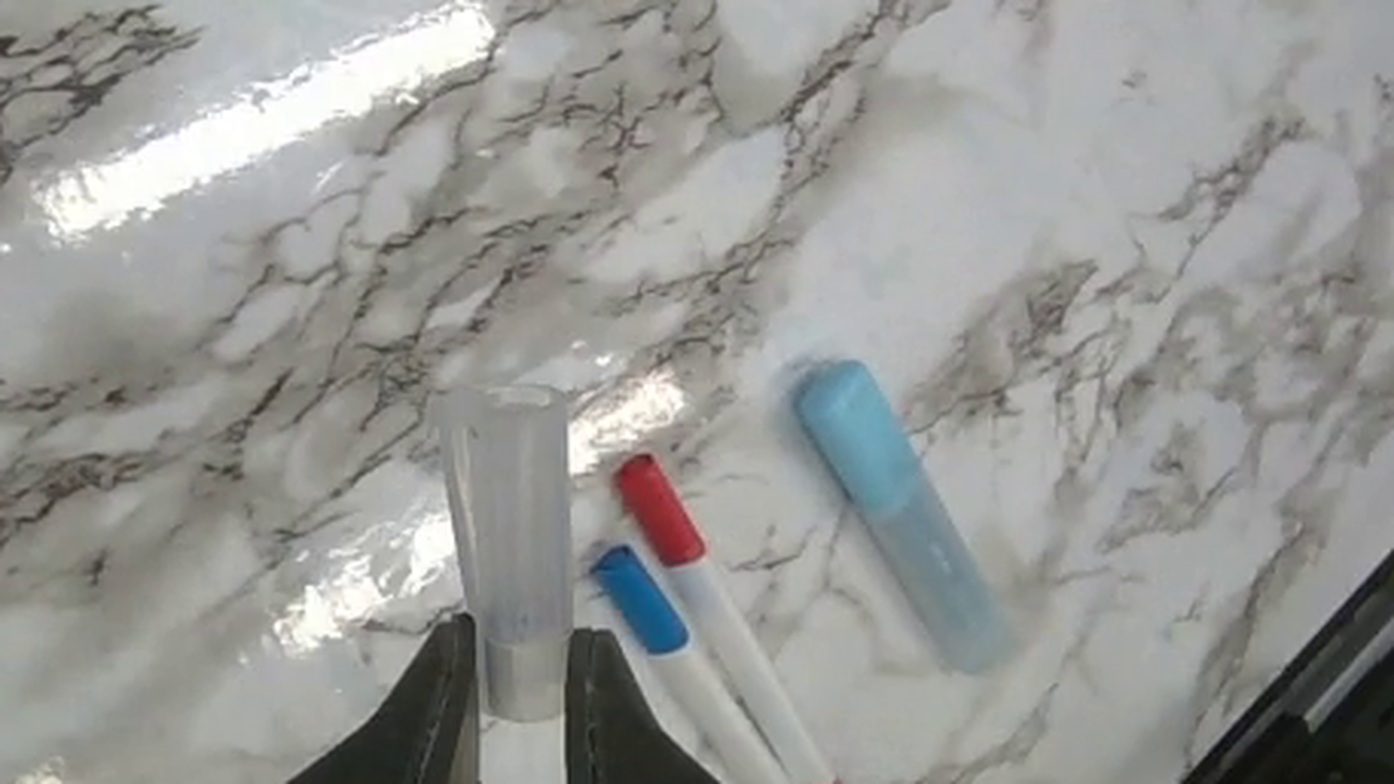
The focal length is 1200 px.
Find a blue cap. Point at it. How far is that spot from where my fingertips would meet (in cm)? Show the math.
Where the fingertips would meet: pixel (530, 653), depth ≈ 14.9 cm
Blue cap: pixel (840, 404), depth ≈ 33.3 cm
Forward = object depth − fingertip depth = 33.3 − 14.9 = 18.4 cm
Right of the fingertips ≈ 7.8 cm
Down from the fingertips ≈ -4.6 cm
Straight-line distance = √(forward² + right² + down²) = √(18.4² + 7.8² + (-4.6)²) = 20.5 cm
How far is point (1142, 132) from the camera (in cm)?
42.0
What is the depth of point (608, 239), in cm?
30.9
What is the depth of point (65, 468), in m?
0.24
